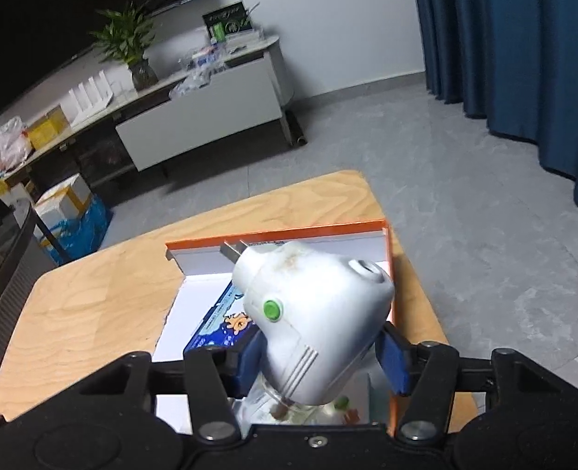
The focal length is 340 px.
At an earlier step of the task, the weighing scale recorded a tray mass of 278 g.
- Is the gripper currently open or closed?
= Closed on an object.
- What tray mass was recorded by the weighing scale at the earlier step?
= The recorded tray mass was 278 g.
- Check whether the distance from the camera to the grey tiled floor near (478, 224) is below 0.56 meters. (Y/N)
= N
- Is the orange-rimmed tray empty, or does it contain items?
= It contains items.
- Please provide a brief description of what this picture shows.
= A black gripper with blue finger pads holds a white plug-in device with a green button above an orange-rimmed tray on a wooden table, with a grey floor, a low cabinet and a blue curtain in the background.
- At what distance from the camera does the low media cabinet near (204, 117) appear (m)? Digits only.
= 1.165
